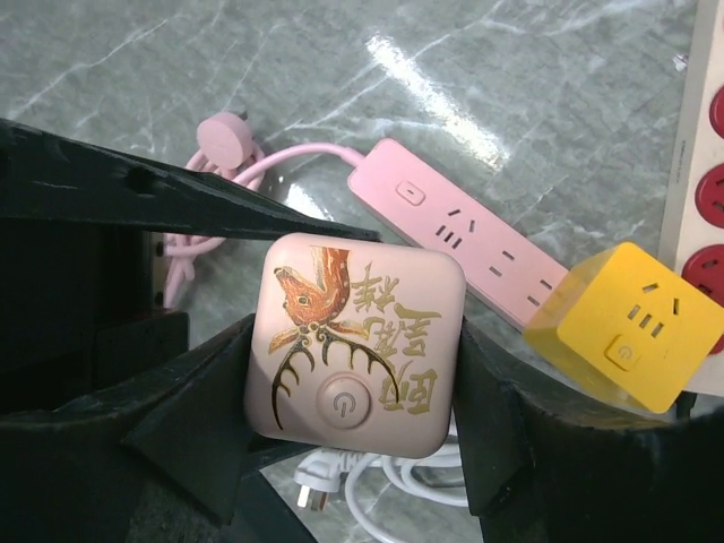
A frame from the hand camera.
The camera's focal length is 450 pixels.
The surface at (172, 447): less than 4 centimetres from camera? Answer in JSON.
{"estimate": false}
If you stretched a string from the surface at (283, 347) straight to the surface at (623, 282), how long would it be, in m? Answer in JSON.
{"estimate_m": 0.167}
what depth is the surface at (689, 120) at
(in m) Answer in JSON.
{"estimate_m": 0.249}
